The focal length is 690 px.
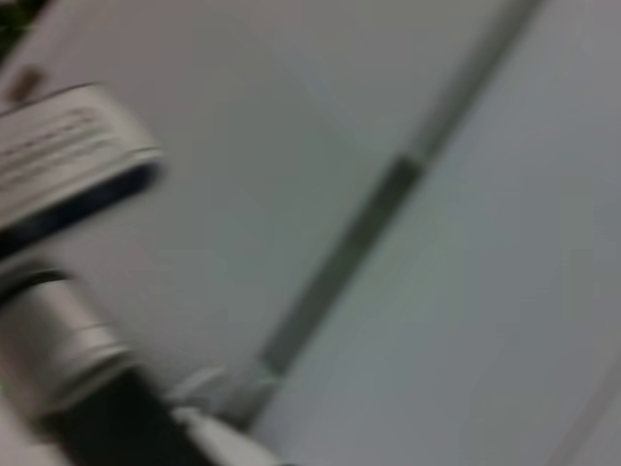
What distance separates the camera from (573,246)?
67.3 cm

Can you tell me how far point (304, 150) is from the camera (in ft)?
2.348

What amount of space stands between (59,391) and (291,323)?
478 millimetres

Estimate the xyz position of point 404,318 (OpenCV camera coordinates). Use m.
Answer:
(0.096, 0.087, 0.702)

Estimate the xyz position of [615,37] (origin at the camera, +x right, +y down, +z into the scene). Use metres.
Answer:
(0.299, -0.192, 0.685)

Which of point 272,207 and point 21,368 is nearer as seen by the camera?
point 21,368

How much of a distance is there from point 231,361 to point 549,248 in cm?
34.5

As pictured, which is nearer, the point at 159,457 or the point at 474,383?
the point at 159,457

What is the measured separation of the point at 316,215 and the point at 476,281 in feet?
0.576

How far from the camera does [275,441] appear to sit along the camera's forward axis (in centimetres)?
72.3

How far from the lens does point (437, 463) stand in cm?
68.0

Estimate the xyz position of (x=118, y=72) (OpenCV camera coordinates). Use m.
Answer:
(-0.192, -0.160, 0.692)

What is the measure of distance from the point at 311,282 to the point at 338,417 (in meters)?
0.141

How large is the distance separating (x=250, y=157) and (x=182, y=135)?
7.2cm

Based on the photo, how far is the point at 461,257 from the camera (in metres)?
0.697

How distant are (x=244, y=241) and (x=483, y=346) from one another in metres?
0.263

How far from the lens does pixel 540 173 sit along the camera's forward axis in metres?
0.686

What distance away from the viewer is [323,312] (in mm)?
731

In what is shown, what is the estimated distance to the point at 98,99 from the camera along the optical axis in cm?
25.2

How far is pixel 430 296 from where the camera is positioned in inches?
27.53
